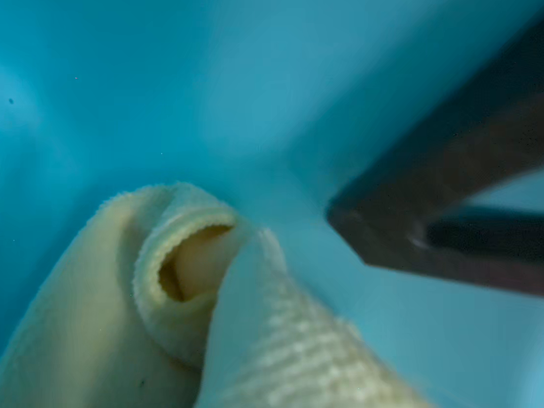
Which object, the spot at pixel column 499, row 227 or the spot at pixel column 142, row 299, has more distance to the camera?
The spot at pixel column 142, row 299

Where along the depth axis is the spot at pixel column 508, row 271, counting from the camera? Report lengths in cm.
About 6.2 cm

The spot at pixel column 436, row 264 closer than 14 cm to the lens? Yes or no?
Yes

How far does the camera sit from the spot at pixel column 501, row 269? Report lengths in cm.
About 6.2 cm

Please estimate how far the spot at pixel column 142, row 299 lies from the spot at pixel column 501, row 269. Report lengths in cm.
About 7.9 cm

